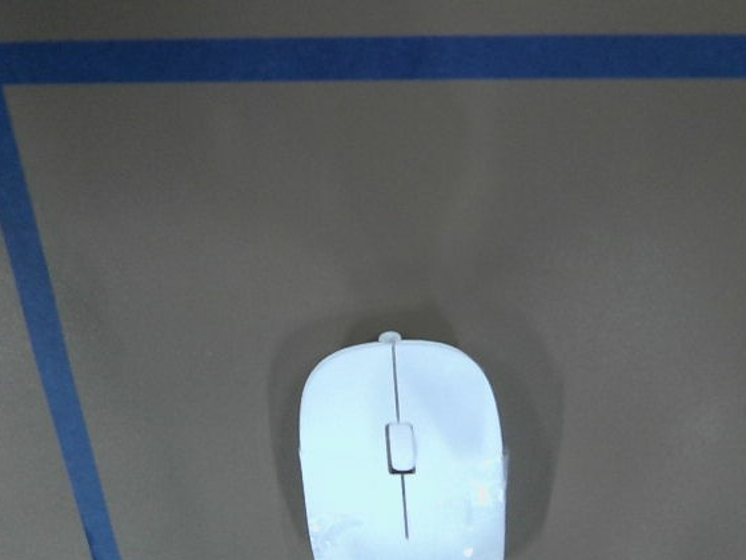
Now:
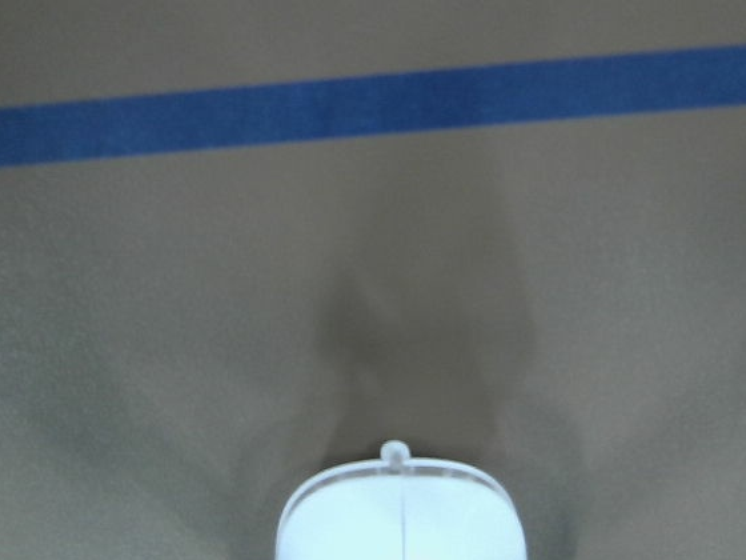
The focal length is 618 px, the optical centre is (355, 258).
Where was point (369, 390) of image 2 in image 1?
[420, 286]
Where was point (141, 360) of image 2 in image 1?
[252, 245]
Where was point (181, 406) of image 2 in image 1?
[275, 287]
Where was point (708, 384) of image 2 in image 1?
[682, 306]
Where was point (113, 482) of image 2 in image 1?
[210, 352]
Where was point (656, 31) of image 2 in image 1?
[649, 19]
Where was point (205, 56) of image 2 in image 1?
[338, 13]
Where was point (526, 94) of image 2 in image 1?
[557, 58]
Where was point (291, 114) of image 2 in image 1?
[390, 59]
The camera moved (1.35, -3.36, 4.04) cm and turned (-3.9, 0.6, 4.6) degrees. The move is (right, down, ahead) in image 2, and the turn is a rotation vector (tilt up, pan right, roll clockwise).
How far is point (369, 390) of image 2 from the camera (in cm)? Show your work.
Same point in image 1: (420, 286)
Lens distortion: small
Without the rotation = (420, 286) rotated by (3.9, -0.6, -4.6) degrees = (414, 239)
Disparity in y = 239 − 390 = -151 px
Pixels from centre = 239 − 258 = -19 px
Depth = (focal length × move down − pixels from centre × move ahead) / disparity = (618 × (-3.36) − (-19) × 4.04) / (-151) = (-2076.48 − (-76.76)) / (-151) = -1999.72 / (-151) = 13.2 cm
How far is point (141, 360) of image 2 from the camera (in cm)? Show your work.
Same point in image 1: (252, 245)
Lens distortion: small
Without the rotation = (252, 245) rotated by (3.9, -0.6, -4.6) degrees = (243, 211)
Disparity in y = 211 − 360 = -149 px
Pixels from centre = 211 − 258 = -47 px
Depth = (focal length × move down − pixels from centre × move ahead) / disparity = (618 × (-3.36) − (-47) × 4.04) / (-149) = (-2076.48 − (-189.88)) / (-149) = -1886.6 / (-149) = 12.7 cm
